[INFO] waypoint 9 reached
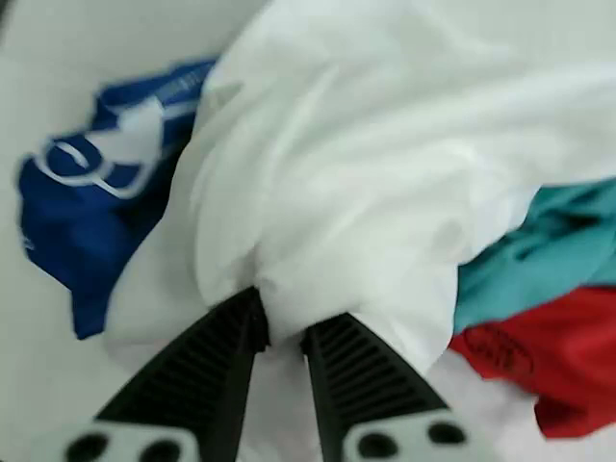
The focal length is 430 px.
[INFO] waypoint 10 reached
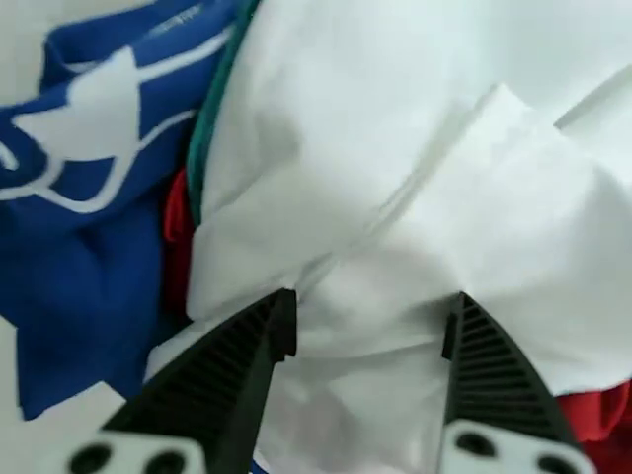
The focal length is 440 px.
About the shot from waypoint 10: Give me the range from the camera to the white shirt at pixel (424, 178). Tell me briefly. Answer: Estimated at 5.4 in.
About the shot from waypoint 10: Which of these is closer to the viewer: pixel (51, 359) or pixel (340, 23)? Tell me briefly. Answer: pixel (340, 23)
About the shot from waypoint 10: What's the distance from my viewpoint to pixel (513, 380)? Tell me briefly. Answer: Somewhere near 3.9 in.
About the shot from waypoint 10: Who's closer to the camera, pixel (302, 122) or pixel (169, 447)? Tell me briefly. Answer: Pixel (169, 447), by the look of it.
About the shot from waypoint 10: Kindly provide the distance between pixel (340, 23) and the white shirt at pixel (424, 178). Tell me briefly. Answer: ~2.0 in
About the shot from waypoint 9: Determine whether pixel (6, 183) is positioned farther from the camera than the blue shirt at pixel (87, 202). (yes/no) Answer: yes
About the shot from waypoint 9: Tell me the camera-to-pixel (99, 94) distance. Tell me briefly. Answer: The camera is 9.4 in from pixel (99, 94).
